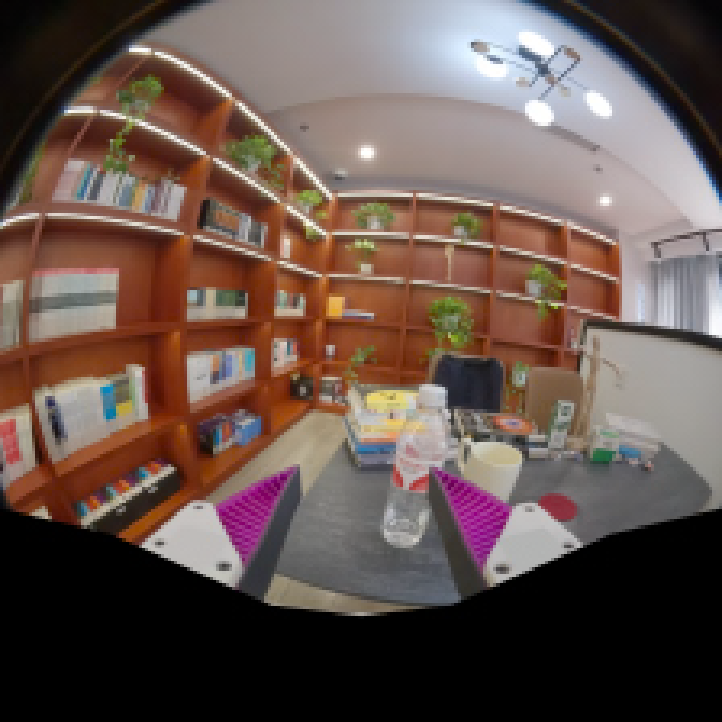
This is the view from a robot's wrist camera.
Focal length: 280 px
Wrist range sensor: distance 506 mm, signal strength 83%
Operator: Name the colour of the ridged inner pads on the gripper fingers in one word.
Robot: Purple
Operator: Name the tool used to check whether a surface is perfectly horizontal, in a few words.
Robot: A spirit level
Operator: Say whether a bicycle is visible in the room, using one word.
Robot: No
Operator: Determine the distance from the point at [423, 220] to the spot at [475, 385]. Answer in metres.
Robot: 1.94 meters
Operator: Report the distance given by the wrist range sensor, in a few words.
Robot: 506 mm
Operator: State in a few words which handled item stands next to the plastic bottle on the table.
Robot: A cream mug
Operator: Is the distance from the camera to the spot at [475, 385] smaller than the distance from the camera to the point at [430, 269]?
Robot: yes
